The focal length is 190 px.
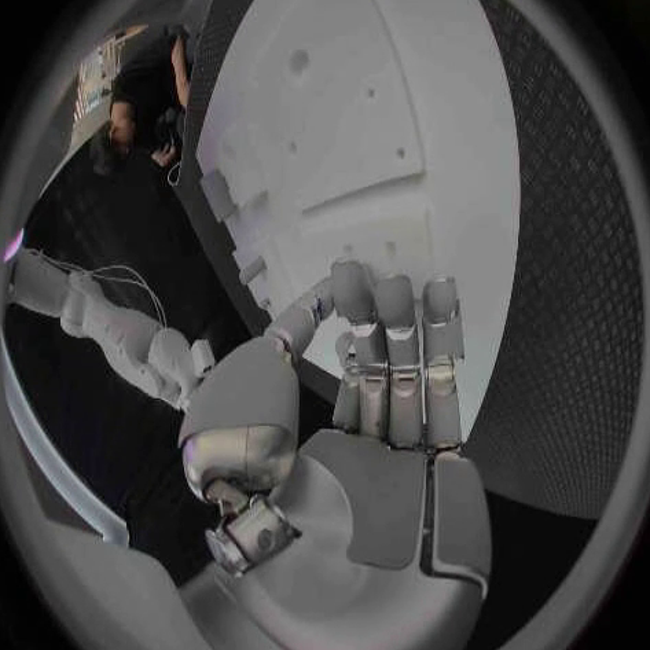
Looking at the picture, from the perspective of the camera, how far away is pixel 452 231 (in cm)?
8.5

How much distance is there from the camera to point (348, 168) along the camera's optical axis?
99 mm

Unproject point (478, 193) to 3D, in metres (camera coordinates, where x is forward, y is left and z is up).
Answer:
(0.064, -0.075, 0.052)

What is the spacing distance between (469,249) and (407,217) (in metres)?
0.04

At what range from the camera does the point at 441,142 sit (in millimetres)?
63

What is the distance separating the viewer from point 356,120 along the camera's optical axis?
0.08 metres

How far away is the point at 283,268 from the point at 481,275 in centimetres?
20.4

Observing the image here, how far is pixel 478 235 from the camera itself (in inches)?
2.96

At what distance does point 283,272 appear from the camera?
0.23 meters

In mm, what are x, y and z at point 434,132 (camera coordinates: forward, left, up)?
(63, -53, 75)

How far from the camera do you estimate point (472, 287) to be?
0.09 m

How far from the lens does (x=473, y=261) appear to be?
8.5 centimetres

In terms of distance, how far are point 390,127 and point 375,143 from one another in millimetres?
12

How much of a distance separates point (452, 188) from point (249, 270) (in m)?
0.22

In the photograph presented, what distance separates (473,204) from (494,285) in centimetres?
4.0

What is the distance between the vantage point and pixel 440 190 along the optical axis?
78mm

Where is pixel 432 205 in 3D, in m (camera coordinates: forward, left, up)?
(0.086, -0.059, 0.053)
